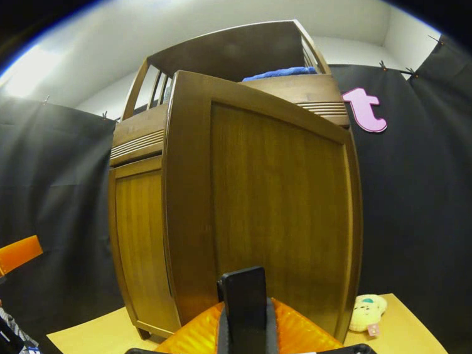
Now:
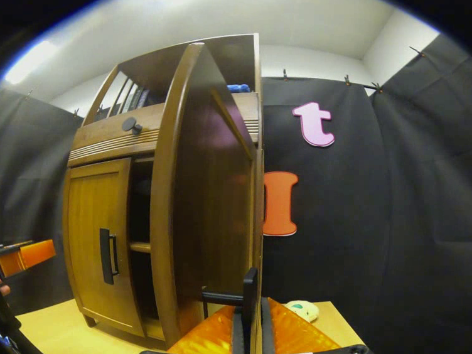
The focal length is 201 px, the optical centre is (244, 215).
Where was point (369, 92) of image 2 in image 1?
[406, 77]
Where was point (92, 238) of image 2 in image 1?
[156, 240]
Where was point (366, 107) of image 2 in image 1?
[408, 91]
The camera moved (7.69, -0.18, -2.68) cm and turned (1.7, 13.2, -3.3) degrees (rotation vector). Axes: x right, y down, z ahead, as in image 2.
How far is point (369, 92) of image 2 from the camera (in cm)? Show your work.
Match in image 1: (406, 77)
Lens distortion: too large to triangulate
Estimated depth ≈ 83.5 cm
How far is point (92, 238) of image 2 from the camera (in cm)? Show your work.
Match in image 1: (156, 240)
Lens distortion: too large to triangulate
Estimated depth ≈ 36.4 cm
